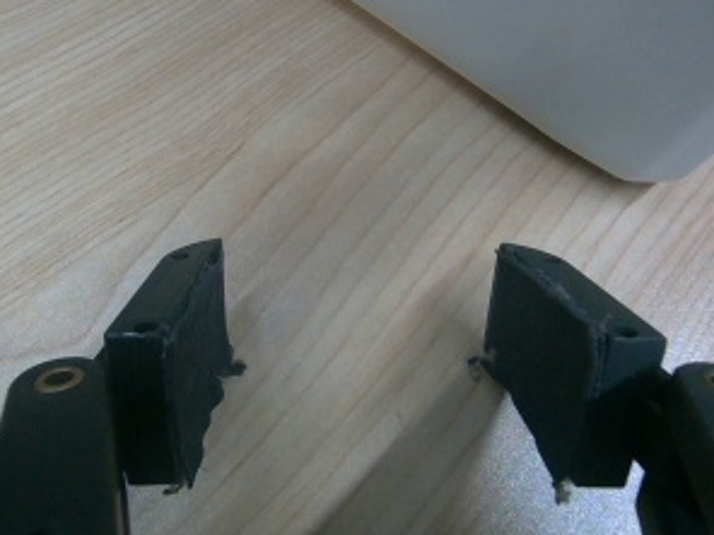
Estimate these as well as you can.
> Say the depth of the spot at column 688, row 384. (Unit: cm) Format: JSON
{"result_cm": 6.6}
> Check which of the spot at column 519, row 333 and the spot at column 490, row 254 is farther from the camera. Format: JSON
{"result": "spot at column 490, row 254"}
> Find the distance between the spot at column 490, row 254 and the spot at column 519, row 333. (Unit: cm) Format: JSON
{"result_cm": 3.7}
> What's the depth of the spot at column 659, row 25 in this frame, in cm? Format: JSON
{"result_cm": 9.5}
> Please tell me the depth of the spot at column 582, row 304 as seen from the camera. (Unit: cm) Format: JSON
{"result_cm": 7.4}
